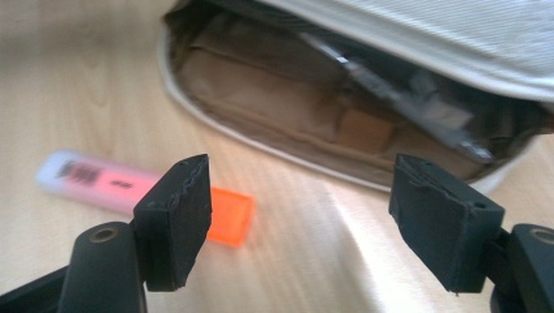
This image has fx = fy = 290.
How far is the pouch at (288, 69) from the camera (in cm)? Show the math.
Actual size ≈ 21.0 cm
Edge pixels: (165, 22), (517, 157)
Size in the image = √((517 - 165)² + (157 - 22)²) = 377 px
Depth = focal length × actual size / size in the image = 290 × 21.0 / 377 = 16.2 cm
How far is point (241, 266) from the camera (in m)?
0.14
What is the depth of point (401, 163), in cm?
9.2
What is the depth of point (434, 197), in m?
0.08
